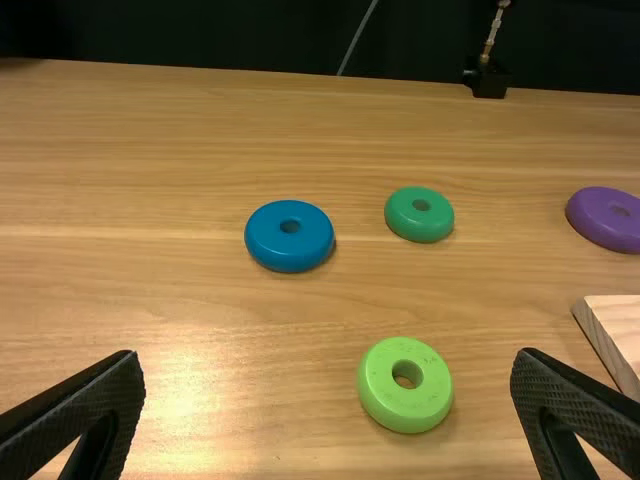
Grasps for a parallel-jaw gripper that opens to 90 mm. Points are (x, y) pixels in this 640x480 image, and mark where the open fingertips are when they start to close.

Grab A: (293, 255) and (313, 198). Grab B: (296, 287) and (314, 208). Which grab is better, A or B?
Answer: B

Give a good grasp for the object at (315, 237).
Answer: [[231, 240], [345, 243]]

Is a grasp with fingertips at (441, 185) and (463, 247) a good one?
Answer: No

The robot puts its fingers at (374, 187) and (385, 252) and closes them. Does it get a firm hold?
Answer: No

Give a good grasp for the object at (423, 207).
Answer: [[372, 206], [464, 233]]

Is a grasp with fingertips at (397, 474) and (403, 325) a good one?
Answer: Yes

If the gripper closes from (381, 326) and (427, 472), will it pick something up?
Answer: Yes

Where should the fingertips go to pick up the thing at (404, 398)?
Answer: [[343, 358], [464, 425]]

